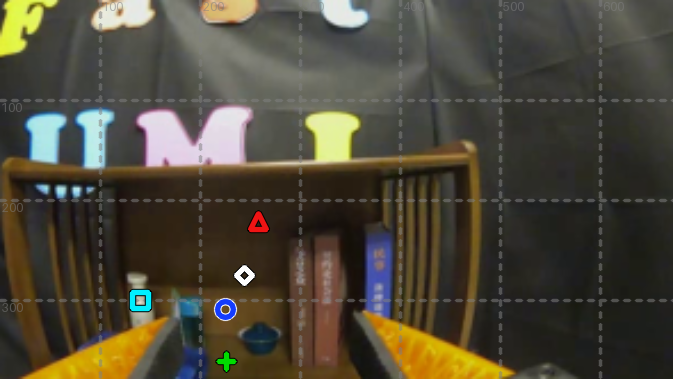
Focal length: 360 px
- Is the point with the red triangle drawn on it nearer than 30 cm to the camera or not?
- no
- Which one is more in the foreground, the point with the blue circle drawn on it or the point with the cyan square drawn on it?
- the point with the cyan square drawn on it
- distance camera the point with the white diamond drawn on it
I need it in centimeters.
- 66.9 cm
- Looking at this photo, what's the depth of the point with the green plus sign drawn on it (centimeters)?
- 54.6 cm
